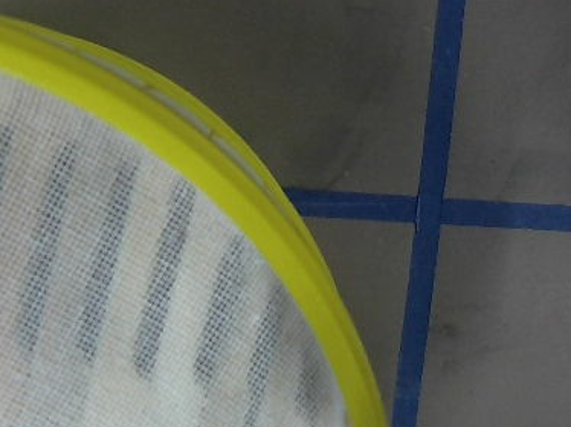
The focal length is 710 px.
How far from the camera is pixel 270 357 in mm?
176

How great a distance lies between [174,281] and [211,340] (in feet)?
0.058

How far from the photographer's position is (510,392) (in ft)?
0.917

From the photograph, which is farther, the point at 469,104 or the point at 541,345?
the point at 541,345

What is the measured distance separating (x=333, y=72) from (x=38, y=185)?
0.120 m

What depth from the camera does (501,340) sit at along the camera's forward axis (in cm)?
27.5

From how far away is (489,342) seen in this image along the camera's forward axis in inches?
10.82

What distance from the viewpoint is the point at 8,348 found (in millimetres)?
174

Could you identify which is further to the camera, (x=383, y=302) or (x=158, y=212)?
(x=383, y=302)

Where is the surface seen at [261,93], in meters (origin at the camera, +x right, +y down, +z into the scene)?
(-0.008, -0.042, 0.251)

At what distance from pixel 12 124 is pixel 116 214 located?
30 millimetres

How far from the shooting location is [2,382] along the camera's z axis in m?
0.175

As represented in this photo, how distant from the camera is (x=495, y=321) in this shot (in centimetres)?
27.3

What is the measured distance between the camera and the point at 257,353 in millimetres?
176

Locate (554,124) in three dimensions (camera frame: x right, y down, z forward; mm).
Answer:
(101, -34, 258)

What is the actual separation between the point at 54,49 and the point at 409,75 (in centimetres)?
15.0

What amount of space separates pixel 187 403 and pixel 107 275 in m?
0.038

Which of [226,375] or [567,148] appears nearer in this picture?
[226,375]

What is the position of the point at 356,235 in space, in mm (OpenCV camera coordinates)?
(27, 8, 263)

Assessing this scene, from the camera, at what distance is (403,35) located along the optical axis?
0.818 ft

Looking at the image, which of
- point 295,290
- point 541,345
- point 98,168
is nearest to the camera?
point 295,290

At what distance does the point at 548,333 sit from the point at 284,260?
17.8 cm

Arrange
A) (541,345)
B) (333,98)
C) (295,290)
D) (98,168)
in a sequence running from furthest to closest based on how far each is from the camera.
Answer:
(541,345)
(333,98)
(98,168)
(295,290)
